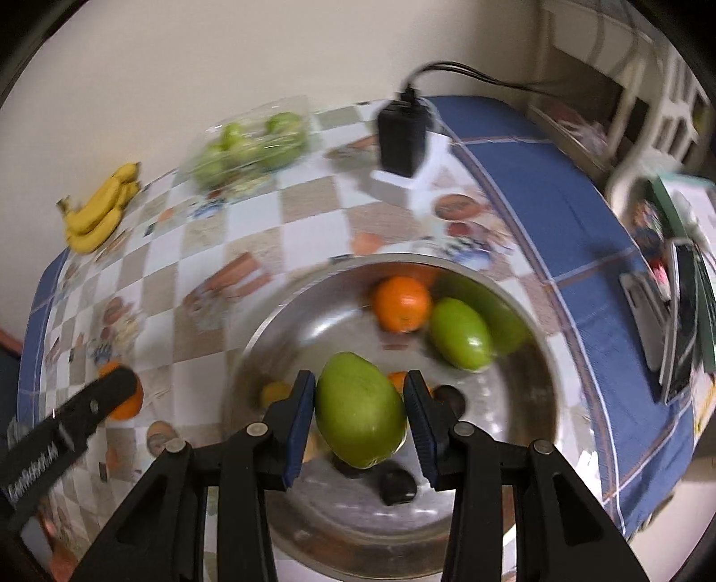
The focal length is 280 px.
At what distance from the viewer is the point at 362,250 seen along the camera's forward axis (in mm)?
242

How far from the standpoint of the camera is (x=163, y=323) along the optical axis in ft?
0.78

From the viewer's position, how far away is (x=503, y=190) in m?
0.26

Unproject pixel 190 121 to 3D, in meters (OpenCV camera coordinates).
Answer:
(-0.282, -0.317, 0.321)

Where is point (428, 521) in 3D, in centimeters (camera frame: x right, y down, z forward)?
(5.0, 14.9, 14.5)

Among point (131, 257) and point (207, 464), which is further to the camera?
point (131, 257)

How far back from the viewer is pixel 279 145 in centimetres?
27.5

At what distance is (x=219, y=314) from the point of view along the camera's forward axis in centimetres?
23.3

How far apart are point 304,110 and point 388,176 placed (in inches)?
7.50

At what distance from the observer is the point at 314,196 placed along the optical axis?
28.0 cm

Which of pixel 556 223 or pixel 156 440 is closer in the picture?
pixel 156 440

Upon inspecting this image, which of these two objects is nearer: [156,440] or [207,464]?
[207,464]

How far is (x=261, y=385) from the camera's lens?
0.19m

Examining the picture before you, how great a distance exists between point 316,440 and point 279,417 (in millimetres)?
110

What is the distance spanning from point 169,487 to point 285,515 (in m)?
0.13

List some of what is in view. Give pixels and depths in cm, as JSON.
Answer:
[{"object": "steel bowl", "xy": [535, 405], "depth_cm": 15.4}, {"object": "big green mango", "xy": [358, 416], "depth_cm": 10.1}, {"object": "white block", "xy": [411, 186], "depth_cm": 23.4}]

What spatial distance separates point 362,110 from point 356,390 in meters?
0.43

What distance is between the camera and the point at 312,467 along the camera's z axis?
171 millimetres
